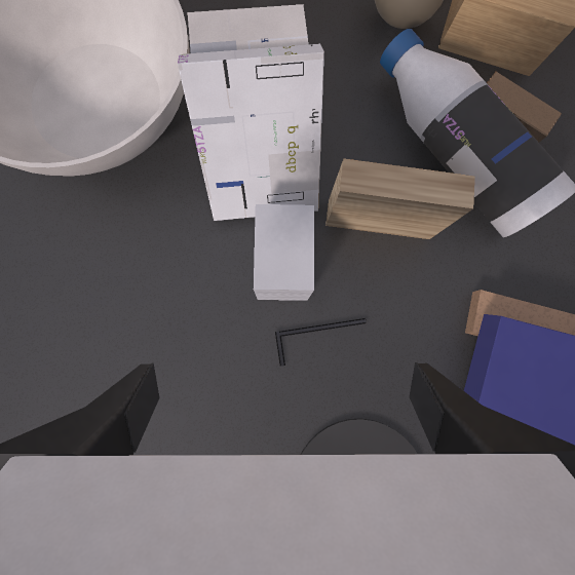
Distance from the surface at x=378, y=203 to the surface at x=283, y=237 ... 6 centimeters
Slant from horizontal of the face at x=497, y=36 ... 90°
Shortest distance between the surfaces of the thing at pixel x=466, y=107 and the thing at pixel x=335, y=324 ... 12 centimeters
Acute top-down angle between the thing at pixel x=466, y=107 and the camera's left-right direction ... 54°
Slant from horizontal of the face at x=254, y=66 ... 58°
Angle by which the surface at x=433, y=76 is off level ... 34°
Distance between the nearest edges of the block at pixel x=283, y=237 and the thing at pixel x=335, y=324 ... 2 centimeters
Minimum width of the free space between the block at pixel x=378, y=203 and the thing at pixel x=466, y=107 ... 2 centimeters
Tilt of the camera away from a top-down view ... 9°
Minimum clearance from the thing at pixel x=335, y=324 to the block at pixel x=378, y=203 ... 7 centimeters
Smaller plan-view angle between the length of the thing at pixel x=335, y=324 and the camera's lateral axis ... 9°
